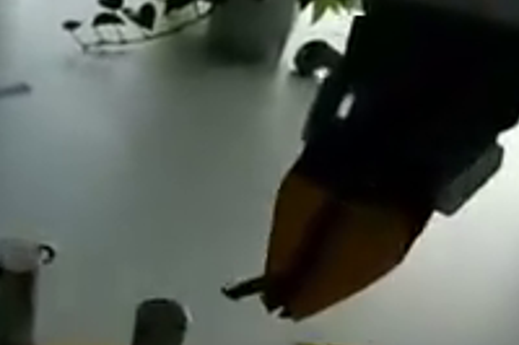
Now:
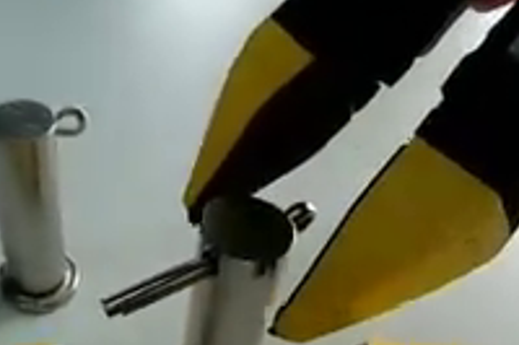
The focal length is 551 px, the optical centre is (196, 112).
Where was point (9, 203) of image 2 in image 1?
[7, 311]
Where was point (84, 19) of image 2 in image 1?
out of view
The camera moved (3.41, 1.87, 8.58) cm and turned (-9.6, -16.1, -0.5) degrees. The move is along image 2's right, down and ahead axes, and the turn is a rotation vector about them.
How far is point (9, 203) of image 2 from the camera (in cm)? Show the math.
In image 1: (7, 311)
Lens distortion: too large to triangulate
Estimated depth ≈ 13.9 cm
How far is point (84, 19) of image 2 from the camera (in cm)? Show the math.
In image 1: out of view, so can't triangulate
Estimated depth ≈ 34.7 cm
